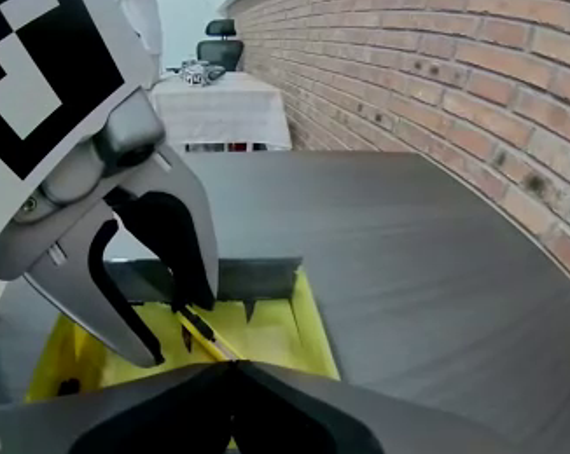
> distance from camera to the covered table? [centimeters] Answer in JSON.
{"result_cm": 114.3}
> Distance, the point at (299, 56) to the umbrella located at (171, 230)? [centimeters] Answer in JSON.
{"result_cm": null}
